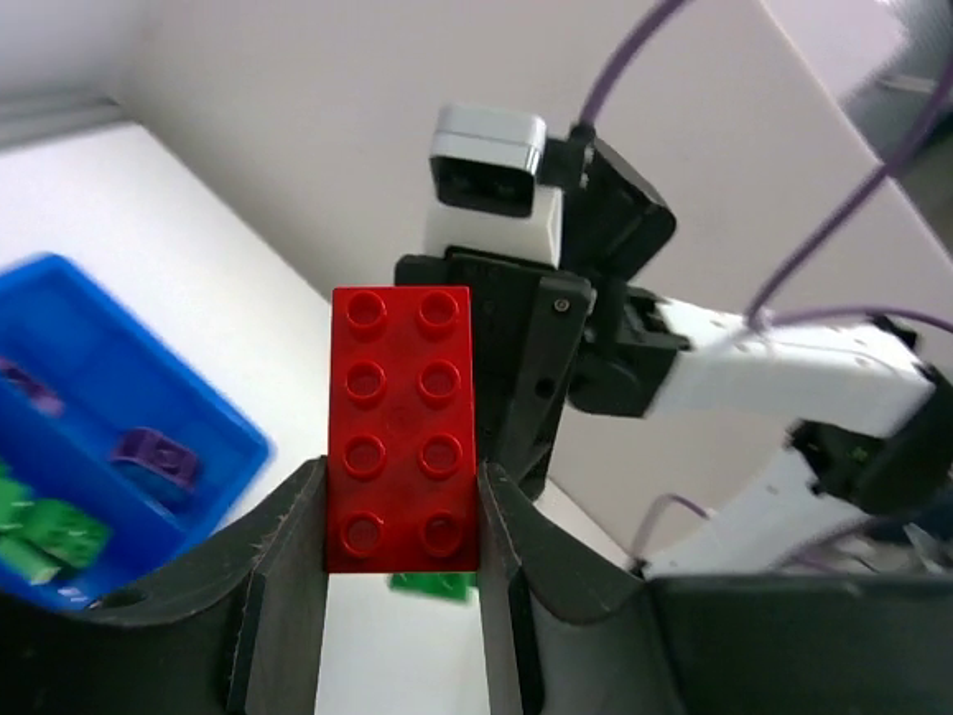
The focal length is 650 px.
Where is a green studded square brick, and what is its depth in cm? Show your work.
Location: (58, 528)
Opposite edges: (30, 511), (98, 552)
Span in the image = sqrt((98 - 30)^2 + (552 - 511)^2) = 79 px
Real span: about 4.6 cm
Depth = focal length * real span / span in the image = 650 * 4.6 / 79 = 37.8 cm
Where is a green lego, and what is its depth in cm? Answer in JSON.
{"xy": [10, 551], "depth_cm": 34.5}
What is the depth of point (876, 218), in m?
0.692
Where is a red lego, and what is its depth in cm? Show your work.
Location: (402, 457)
Opposite edges: (403, 287), (403, 570)
Span in the image = 570 - 287 = 283 px
Real span: about 6.2 cm
Depth = focal length * real span / span in the image = 650 * 6.2 / 283 = 14.2 cm
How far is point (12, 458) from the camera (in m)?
0.392
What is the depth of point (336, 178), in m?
0.790
